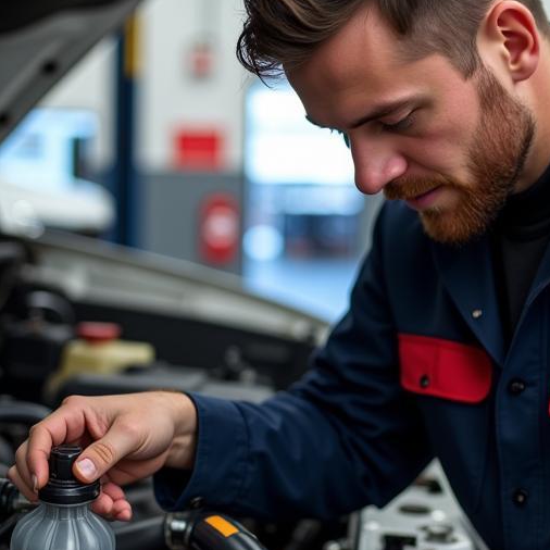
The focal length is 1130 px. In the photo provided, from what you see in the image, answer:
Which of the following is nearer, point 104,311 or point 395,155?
point 395,155

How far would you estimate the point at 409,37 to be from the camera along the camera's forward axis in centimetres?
110

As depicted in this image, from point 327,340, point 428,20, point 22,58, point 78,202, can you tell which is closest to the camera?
point 428,20

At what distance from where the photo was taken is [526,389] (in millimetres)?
1156

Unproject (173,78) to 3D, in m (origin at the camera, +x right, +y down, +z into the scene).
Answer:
(-0.74, -1.44, 8.52)

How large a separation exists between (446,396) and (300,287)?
7866 millimetres

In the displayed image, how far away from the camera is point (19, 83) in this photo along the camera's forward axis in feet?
6.70

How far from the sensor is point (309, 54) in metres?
1.12

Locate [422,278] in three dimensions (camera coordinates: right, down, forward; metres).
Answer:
(0.18, 0.00, 1.38)

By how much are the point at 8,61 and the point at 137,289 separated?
750mm

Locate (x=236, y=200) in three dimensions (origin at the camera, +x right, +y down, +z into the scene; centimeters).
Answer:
(-27, -53, 824)

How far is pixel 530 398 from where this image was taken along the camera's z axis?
3.78 ft

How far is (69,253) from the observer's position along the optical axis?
8.62 feet

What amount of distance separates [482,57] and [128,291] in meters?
1.59

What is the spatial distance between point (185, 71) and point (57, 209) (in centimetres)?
399

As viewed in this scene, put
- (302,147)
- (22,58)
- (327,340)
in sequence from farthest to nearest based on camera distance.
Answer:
1. (302,147)
2. (22,58)
3. (327,340)

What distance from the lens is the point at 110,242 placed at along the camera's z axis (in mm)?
6596

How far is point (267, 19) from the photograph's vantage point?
3.73 ft

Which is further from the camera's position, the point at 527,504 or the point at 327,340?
the point at 327,340

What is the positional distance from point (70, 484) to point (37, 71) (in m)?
1.18

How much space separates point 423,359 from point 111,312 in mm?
1160

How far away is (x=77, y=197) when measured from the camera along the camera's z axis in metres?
5.06

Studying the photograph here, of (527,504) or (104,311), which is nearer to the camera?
(527,504)
